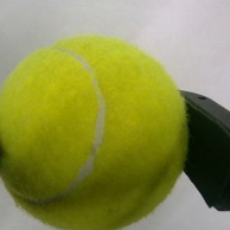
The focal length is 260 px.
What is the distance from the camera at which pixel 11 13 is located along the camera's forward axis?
0.438 ft

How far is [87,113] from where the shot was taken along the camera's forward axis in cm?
7.1

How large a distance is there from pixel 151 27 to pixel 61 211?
0.123m

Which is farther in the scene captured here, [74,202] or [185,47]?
[185,47]

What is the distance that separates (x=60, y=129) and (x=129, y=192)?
2.7 centimetres

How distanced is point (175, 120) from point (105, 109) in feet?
0.080

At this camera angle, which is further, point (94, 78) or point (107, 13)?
point (107, 13)

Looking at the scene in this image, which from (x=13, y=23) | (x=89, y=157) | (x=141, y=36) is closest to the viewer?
(x=89, y=157)

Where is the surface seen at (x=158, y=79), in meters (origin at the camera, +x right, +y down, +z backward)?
(0.013, -0.011, -0.084)

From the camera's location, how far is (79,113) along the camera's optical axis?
0.071 metres

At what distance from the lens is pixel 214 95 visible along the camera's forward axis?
18.4 centimetres

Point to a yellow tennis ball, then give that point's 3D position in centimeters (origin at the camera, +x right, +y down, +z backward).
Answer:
(89, 132), at (-0.7, 0.5, -7.0)

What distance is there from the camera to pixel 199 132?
92 millimetres

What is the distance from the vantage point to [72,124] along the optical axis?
71 mm

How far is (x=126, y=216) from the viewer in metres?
0.078

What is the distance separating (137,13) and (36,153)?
4.49 inches

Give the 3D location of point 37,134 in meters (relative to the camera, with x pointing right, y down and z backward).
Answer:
(-0.023, 0.006, -0.072)

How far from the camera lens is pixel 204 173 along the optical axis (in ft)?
0.299
